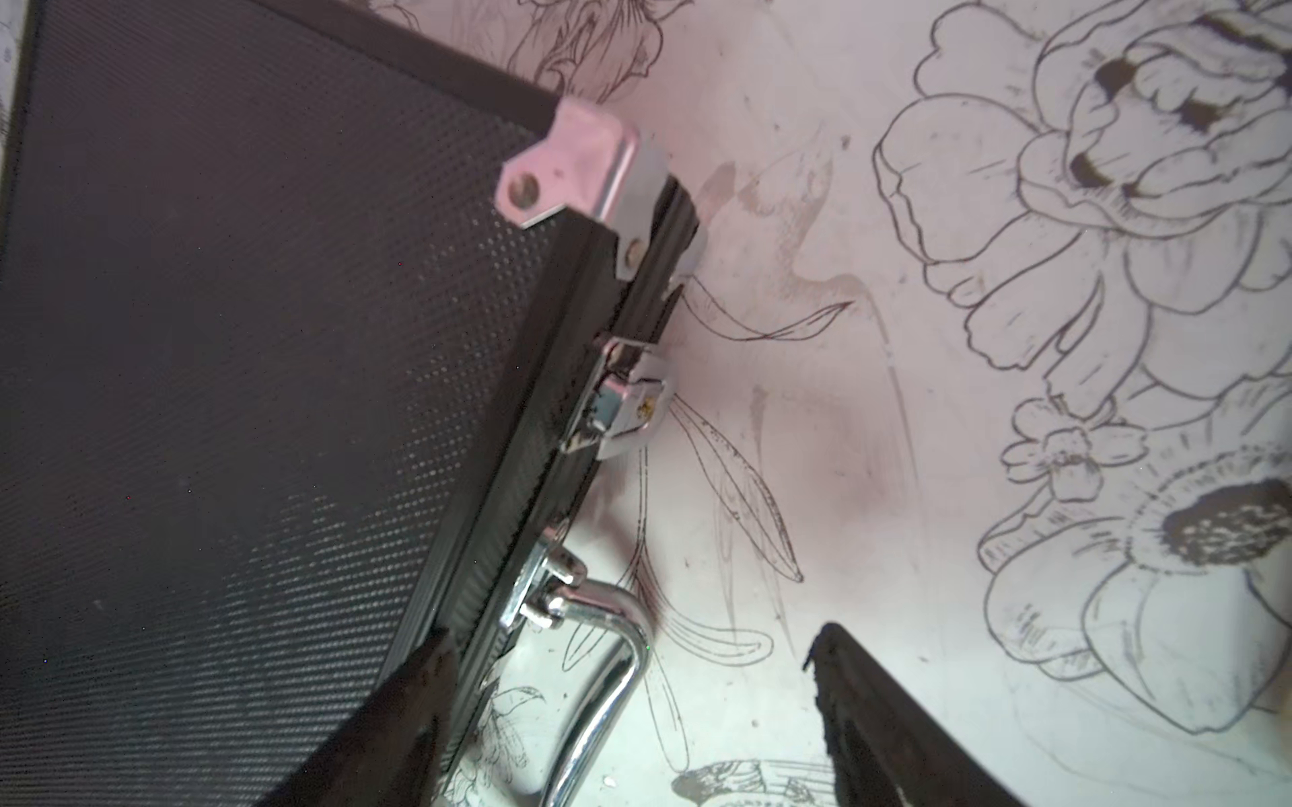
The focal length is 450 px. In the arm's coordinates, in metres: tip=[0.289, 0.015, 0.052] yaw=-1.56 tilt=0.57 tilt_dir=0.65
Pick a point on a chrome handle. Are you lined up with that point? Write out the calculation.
Chrome handle: pixel (622, 680)
Going straight down, the gripper lands at: (691, 574)
Error right in the image ≈ -0.020 m
Error up in the image ≈ -0.033 m
Image right, in the arm's axes = (cos(yaw), sin(yaw)) = (cos(-1.56), sin(-1.56)) = (0.011, -1.000)
Image up, in the arm's axes = (-sin(yaw), cos(yaw)) = (1.000, 0.011)
Move = error right · image right + error up · image up = -0.020 · (0.011, -1.000) + (-0.033) · (1.000, 0.011) = (-0.033, 0.020) m
New position = tip + move = (0.289, 0.015) + (-0.033, 0.020) = (0.256, 0.035) m
Length of the move = √((-0.033)² + 0.020²) = 0.039 m
Lined up (within 0.02 m)? 0.039 ≥ 0.02, so no
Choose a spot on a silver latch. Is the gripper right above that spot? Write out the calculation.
Silver latch: pixel (630, 412)
Going straight down, the gripper lands at: (691, 574)
Error right in the image ≈ -0.005 m
Error up in the image ≈ 0.047 m
Image right, in the arm's axes = (cos(yaw), sin(yaw)) = (cos(-1.56), sin(-1.56)) = (0.011, -1.000)
Image up, in the arm's axes = (-sin(yaw), cos(yaw)) = (1.000, 0.011)
Move = error right · image right + error up · image up = -0.005 · (0.011, -1.000) + 0.047 · (1.000, 0.011) = (0.047, 0.006) m
New position = tip + move = (0.289, 0.015) + (0.047, 0.006) = (0.336, 0.021) m
Length of the move = √(0.047² + 0.006²) = 0.047 m
Lined up (within 0.02 m)? 0.047 ≥ 0.02, so no
